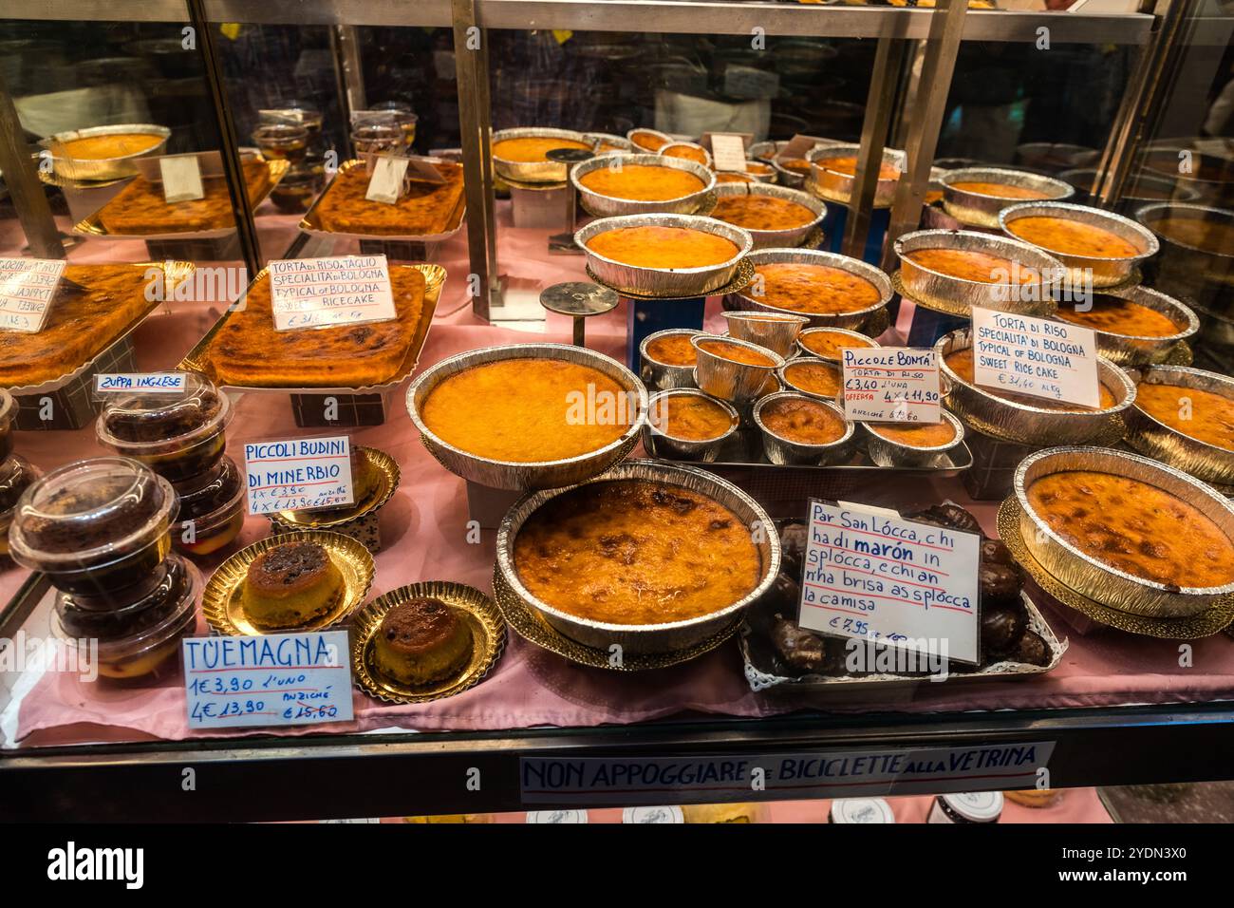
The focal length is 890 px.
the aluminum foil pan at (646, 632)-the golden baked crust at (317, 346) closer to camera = the aluminum foil pan
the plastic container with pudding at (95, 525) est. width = 5 inches
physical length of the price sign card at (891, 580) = 6 inches
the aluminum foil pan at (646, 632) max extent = 8 inches
